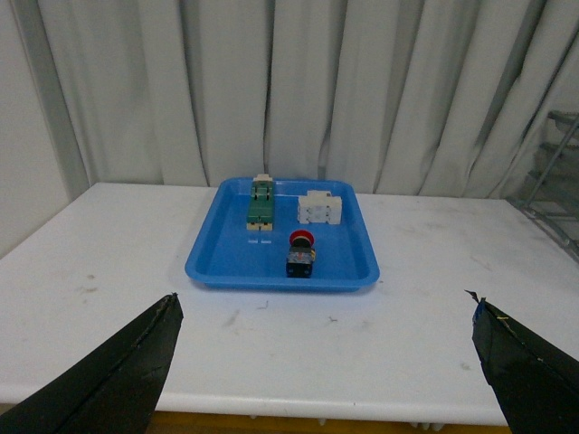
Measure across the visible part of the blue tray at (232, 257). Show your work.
True size ~ 25.8 cm
Edge pixels: (199, 232), (368, 237)
Apparent size = sqrt((368 - 199)**2 + (237 - 232)**2) = 169 px
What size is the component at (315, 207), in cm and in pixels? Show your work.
True size ~ 7.4 cm
Edge pixels: (298, 207), (341, 207)
Apparent size = 341 - 298 = 43 px
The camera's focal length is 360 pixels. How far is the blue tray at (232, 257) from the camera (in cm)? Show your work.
Distance from the camera = focal length * true size / apparent size = 360 * 25.8 / 169 = 55.0 cm
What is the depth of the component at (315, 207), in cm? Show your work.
Distance from the camera = focal length * true size / apparent size = 360 * 7.4 / 43 = 62.0 cm
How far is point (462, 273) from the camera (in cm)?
54.0
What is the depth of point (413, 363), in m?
0.400
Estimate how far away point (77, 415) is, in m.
0.060
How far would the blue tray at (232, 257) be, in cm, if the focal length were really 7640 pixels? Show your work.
Distance from the camera = focal length * true size / apparent size = 7640 * 25.8 / 169 = 1166.3 cm
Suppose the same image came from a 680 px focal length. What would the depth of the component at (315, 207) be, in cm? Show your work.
Distance from the camera = focal length * true size / apparent size = 680 * 7.4 / 43 = 117.0 cm
